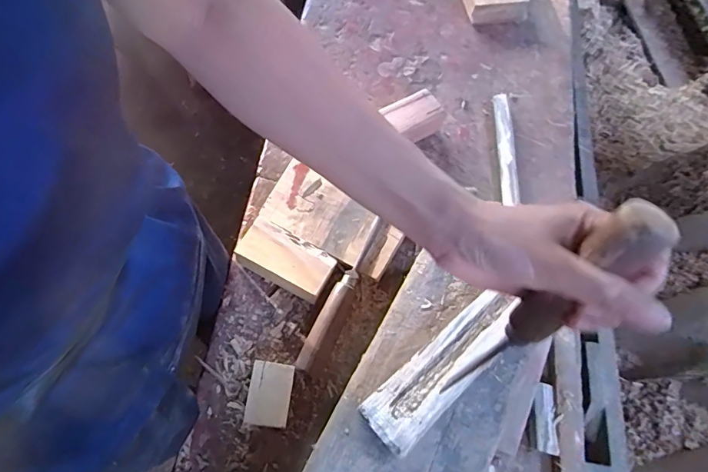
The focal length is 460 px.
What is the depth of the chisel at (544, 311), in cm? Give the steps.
Edges: (439, 391), (677, 227)
Actual size ~ 19.8 cm
Size in pixels = sqrt((677 - 439)**2 + (391 - 227)**2) = 289 px
Depth = focal length * actual size / size in pixels = 460 * 19.8 / 289 = 31.5 cm
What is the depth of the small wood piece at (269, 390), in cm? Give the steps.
Edges: (274, 362), (263, 426)
Actual size ~ 8.2 cm
Size in pixels = sqrt((274 - 263)**2 + (426 - 362)**2) = 65 px
Depth = focal length * actual size / size in pixels = 460 * 8.2 / 65 = 58.0 cm
